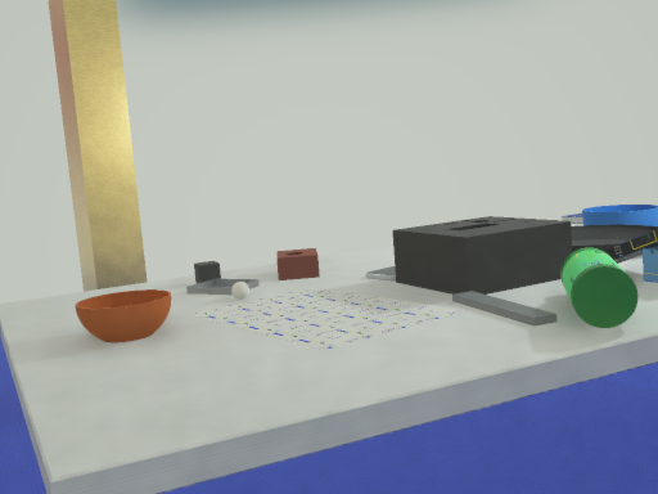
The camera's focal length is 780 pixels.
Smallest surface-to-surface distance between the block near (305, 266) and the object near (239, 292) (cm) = 11.6
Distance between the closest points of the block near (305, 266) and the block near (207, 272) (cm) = 9.2
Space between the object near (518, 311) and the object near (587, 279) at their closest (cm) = 1.9
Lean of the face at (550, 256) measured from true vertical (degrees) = 0
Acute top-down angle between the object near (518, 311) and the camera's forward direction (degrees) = 20
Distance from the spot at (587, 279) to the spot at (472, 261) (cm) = 21.8
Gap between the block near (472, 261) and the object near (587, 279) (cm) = 6.9
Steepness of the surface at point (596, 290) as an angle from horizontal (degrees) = 90
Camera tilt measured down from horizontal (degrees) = 7
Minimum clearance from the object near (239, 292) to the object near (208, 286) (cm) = 1.6
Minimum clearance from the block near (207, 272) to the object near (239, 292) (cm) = 13.0
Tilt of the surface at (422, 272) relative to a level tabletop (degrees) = 90
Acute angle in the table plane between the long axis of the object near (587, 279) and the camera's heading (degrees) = 12
